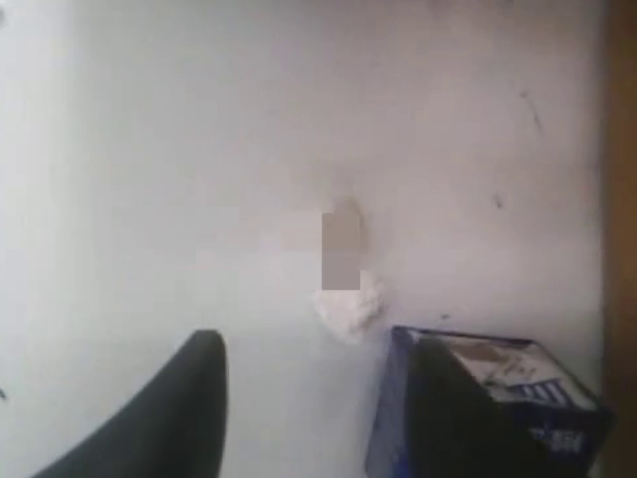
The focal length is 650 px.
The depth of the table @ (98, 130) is 16.5 cm.
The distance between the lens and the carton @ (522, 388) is 16.0 cm.
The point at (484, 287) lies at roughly 18.8 cm from the camera.
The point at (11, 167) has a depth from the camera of 16.5 cm.
